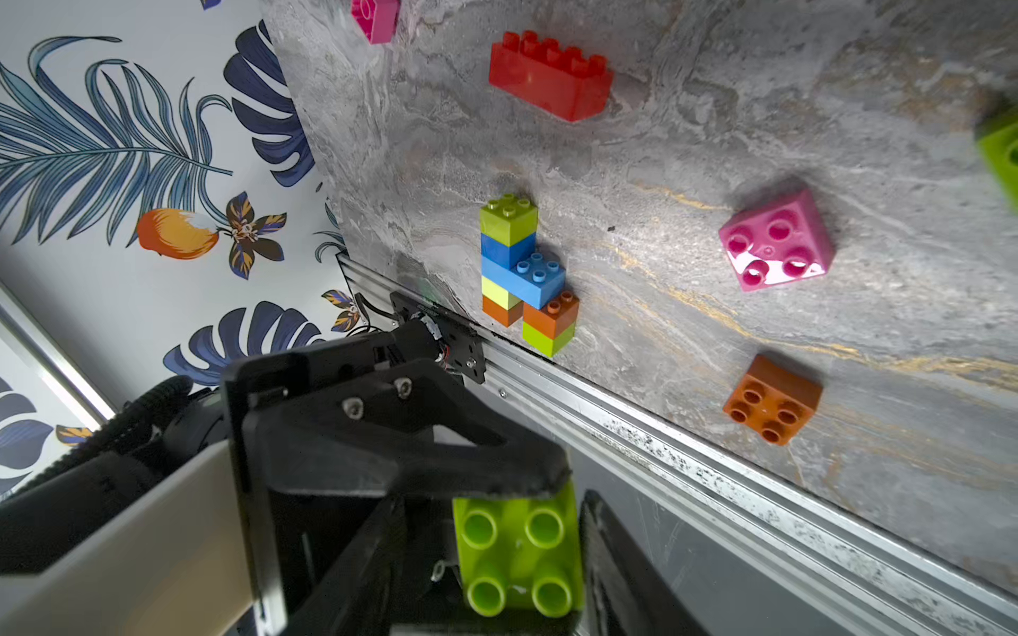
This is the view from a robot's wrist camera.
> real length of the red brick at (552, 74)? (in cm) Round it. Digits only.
7
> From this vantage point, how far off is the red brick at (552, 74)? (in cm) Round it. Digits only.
18
